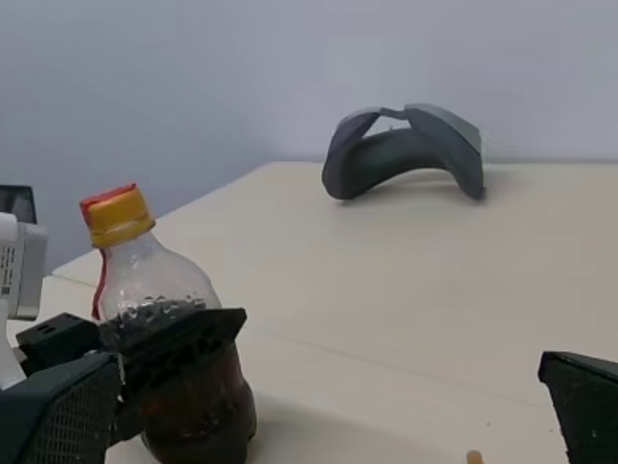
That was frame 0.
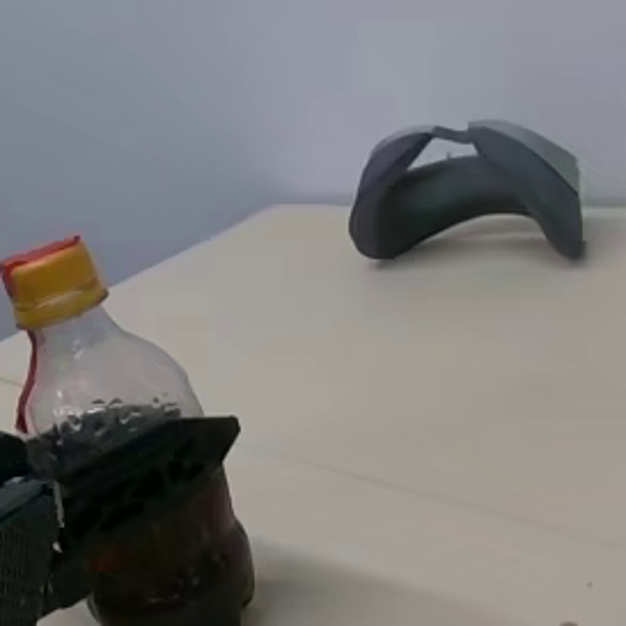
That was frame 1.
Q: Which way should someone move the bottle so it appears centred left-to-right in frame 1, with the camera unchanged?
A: right
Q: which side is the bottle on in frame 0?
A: left
